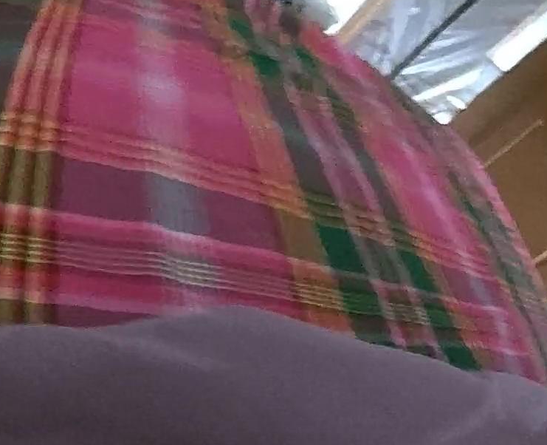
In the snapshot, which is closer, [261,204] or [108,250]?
[108,250]

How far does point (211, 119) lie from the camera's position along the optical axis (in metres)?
0.274

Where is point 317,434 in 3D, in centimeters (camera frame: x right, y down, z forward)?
(1.4, 6.5, 13.0)

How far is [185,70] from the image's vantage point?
11.75 inches

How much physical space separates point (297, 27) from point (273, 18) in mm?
36

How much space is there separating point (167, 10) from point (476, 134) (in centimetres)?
181.6

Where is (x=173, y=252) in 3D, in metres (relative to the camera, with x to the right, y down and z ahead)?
(-0.042, 0.012, 0.186)

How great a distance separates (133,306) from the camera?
0.518ft

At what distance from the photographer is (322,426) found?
0.432ft

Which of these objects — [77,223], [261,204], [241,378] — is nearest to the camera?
[241,378]

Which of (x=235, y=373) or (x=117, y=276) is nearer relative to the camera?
(x=235, y=373)

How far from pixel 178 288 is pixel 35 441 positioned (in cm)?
9.3

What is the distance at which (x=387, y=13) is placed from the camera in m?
1.669

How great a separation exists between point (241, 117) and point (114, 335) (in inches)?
8.28

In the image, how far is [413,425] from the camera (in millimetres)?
159

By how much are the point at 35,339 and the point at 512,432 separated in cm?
23.8

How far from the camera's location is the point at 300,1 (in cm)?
113.2

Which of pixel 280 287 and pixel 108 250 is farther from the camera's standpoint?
pixel 280 287

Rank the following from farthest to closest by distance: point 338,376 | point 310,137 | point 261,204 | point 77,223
point 310,137, point 261,204, point 77,223, point 338,376

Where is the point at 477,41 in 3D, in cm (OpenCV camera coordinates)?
(87.8, -86.3, 178.4)

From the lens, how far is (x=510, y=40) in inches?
70.14

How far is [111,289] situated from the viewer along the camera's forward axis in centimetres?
15.7

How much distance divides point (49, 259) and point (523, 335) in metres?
0.397
